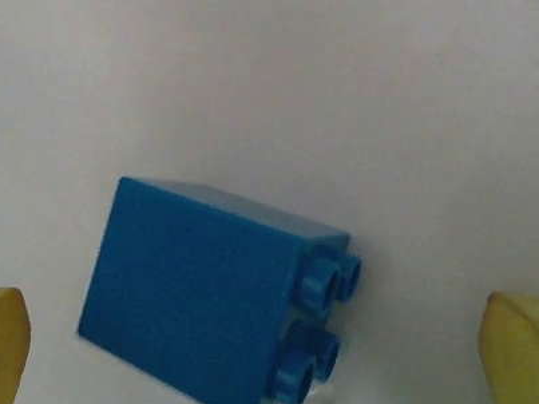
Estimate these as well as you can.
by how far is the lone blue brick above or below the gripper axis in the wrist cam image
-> up: 7 mm
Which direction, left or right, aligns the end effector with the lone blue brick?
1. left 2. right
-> 1. left
